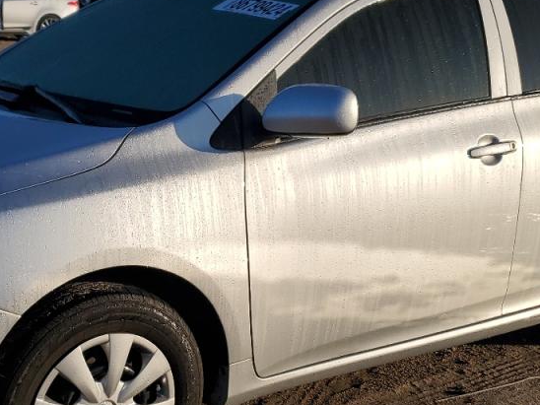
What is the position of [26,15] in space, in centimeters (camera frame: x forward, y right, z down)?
(2454, -568, -436)

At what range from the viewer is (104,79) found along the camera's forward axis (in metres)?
3.75

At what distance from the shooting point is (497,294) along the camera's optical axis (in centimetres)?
407

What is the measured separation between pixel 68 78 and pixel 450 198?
4.72ft

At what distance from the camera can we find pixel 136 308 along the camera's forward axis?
304 cm

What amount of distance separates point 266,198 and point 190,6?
1.08m

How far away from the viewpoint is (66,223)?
2.91m

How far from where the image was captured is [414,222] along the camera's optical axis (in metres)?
3.68

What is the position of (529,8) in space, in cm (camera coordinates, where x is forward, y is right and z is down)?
(431, 103, -77)

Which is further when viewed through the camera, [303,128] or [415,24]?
[415,24]

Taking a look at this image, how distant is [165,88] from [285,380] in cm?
105

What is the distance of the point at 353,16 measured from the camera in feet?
12.2

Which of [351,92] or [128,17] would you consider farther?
[128,17]

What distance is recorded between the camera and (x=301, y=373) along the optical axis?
11.7 feet

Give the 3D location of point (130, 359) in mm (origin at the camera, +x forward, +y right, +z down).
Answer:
(3109, -411, 462)

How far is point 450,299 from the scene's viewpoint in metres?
3.90

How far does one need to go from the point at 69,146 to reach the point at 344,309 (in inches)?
42.6

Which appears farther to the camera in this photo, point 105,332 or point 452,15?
point 452,15

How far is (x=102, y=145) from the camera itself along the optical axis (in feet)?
10.3

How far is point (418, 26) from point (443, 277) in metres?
0.91

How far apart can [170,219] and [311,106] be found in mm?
559
